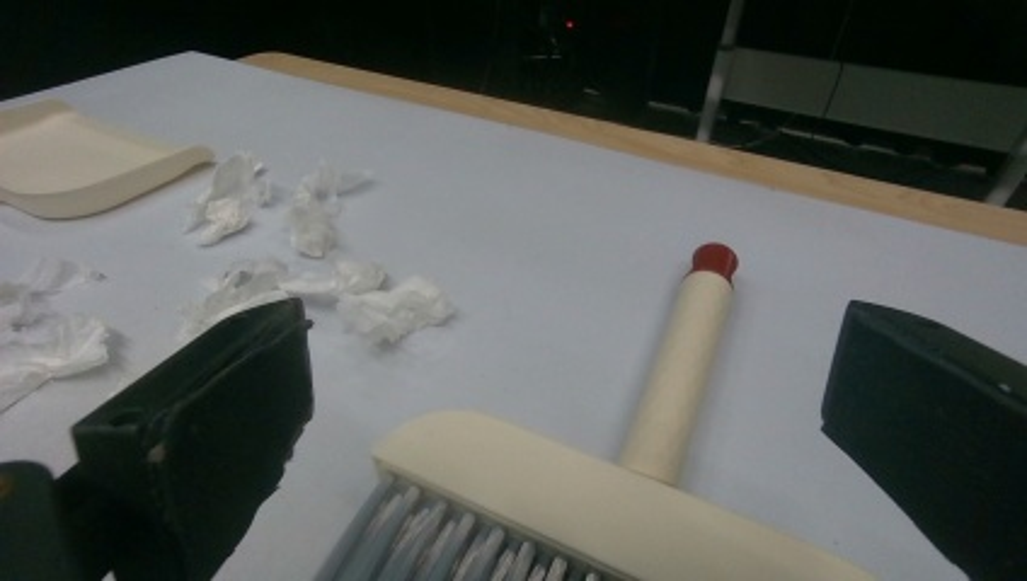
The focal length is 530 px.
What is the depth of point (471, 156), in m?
0.378
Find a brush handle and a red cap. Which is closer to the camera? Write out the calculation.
Brush handle: at (672, 395), depth ≈ 20.2 cm
Red cap: at (715, 260), depth ≈ 24.9 cm
Depths: 20.2 < 24.9
Closer to the camera: brush handle
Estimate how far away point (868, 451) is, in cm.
7.8
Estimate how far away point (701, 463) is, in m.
0.187
